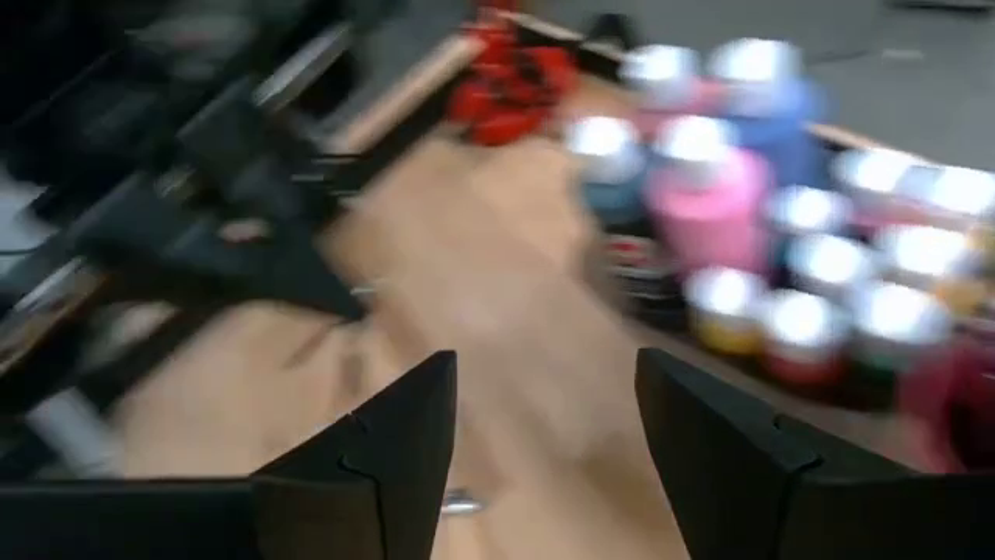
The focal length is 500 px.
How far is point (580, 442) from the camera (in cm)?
34.7
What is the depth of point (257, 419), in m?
0.518
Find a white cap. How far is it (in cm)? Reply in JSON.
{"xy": [658, 72], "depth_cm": 26.4}
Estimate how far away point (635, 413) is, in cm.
34.1
